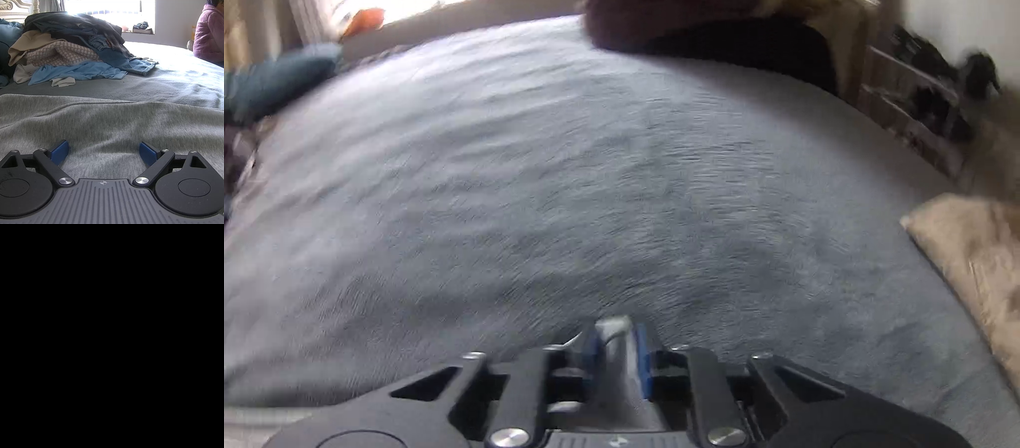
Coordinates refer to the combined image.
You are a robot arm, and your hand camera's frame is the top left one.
Where along the depth axis is the bed at (180,82), counting from the camera?
=> 316 mm
Which of the two, the grey sweatshirt at (103,124) or pixel (148,36), is further from the camera?
=> pixel (148,36)
Give me the range from the camera to pixel (122,202).
=> 48 mm
how much deeper in the frame is pixel (89,6) than pixel (183,27)
=> 366 mm
Looking at this photo, is pixel (75,18) or pixel (89,188) farther from where the picture was taken?
=> pixel (75,18)
From the viewpoint of this shot, is pixel (157,75) under 900 mm away? Write 1 for yes and 0 for no.
=> 1
